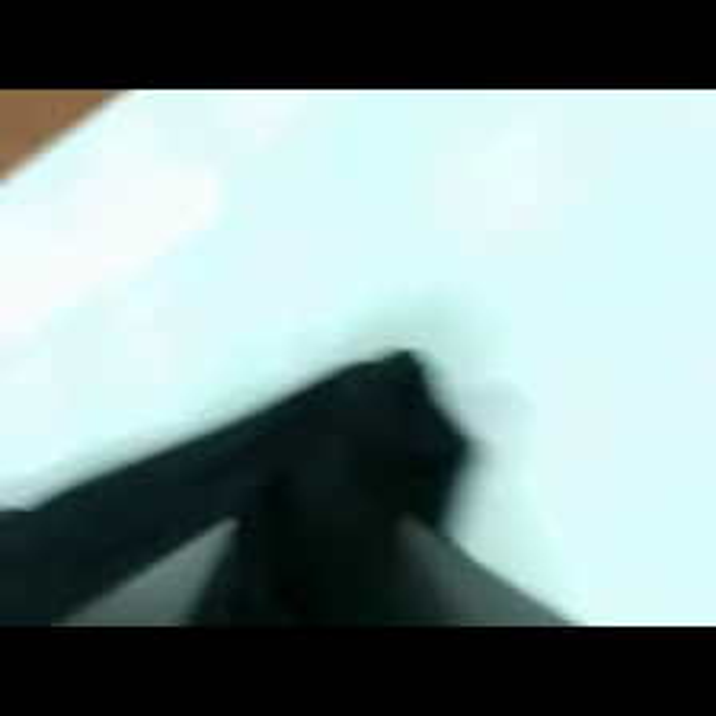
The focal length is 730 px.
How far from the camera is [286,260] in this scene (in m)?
0.28

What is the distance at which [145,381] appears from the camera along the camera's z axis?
309mm

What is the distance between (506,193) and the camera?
234 millimetres

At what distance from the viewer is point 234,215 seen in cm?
29.0

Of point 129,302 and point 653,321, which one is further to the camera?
point 129,302

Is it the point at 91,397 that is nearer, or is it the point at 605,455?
the point at 605,455

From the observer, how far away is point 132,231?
1.045 ft

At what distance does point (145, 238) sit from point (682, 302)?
0.21 metres

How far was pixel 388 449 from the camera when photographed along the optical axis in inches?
9.77

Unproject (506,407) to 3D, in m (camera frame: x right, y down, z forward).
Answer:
(0.062, 0.003, 0.230)

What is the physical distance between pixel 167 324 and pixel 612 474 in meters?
0.18

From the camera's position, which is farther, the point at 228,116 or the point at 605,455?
the point at 228,116

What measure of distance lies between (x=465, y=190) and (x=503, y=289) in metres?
0.04

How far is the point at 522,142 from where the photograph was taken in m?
0.23

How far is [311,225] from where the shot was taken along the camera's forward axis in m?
0.27

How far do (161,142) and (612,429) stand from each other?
0.711ft

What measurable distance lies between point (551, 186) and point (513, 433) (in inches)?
3.04

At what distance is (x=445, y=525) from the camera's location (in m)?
0.24

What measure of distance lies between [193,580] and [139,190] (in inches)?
8.41

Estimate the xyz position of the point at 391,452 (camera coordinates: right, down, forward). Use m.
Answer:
(0.027, 0.018, 0.248)

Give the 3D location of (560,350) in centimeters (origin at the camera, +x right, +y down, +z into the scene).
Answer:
(7.6, -1.5, 22.2)
